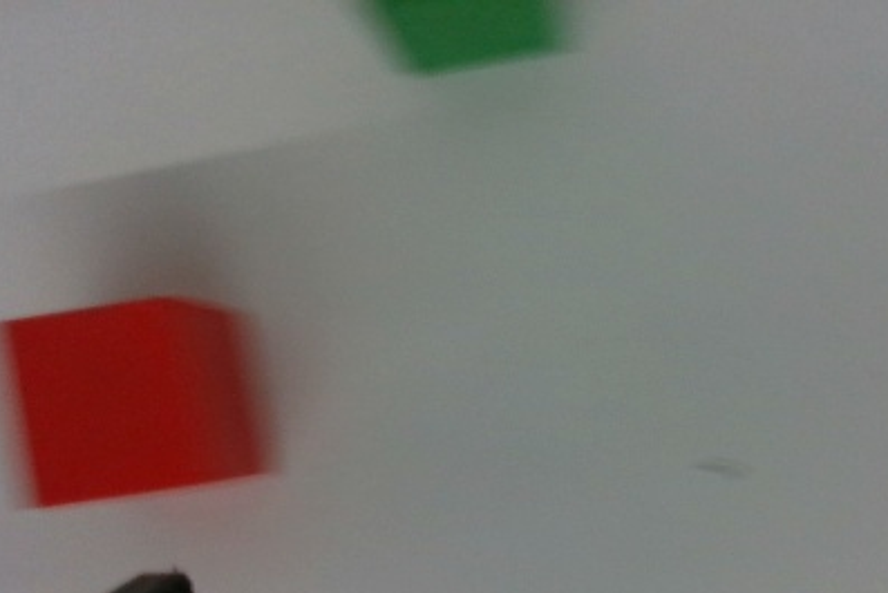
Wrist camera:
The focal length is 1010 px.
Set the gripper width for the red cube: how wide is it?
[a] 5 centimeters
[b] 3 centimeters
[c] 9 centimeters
[a]
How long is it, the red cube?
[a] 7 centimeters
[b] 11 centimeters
[a]
